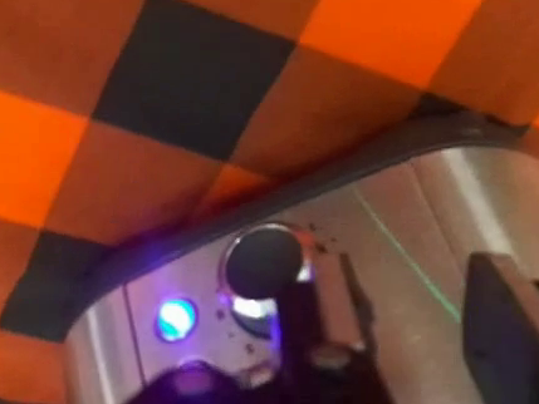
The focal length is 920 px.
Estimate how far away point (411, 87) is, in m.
0.24
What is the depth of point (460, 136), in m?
0.23
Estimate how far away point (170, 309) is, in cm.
23.4
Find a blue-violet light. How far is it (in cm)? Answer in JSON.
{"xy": [175, 319], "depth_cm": 23.2}
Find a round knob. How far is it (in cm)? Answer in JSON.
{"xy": [264, 261], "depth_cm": 21.5}
